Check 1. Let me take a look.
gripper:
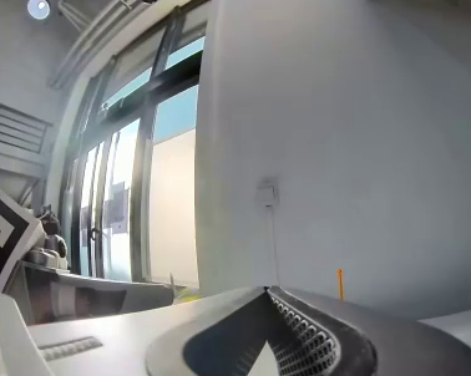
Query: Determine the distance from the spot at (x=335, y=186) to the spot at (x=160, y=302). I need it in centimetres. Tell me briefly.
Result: roughly 67.0 cm
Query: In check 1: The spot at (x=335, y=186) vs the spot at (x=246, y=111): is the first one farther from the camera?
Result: Nope.
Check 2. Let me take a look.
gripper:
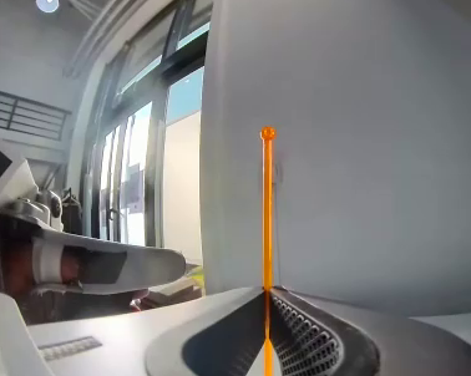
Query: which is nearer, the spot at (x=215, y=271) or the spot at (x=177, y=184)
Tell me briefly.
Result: The spot at (x=215, y=271) is nearer the lens.
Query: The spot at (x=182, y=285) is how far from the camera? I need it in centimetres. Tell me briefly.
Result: I'd say 77.9 cm.
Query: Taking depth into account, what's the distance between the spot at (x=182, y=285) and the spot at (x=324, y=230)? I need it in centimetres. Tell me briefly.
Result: My estimate is 64.2 cm.
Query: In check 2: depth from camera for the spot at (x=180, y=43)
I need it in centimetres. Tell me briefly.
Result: It's 200.9 cm away.
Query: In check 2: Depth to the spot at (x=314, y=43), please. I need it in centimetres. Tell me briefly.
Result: It's roughly 68.6 cm from the lens.
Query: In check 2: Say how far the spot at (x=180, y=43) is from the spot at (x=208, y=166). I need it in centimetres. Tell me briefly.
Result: Straight line: 206.6 cm.
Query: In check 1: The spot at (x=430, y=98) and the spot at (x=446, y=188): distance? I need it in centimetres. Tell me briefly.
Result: ~39.5 cm
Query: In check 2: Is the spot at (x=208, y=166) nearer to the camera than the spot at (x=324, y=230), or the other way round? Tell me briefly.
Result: The spot at (x=324, y=230) is closest.
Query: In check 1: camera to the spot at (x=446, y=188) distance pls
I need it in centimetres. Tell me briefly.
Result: I'd say 42.2 cm.
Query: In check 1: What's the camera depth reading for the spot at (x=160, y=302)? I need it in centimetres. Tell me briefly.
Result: Approximately 16.1 cm.
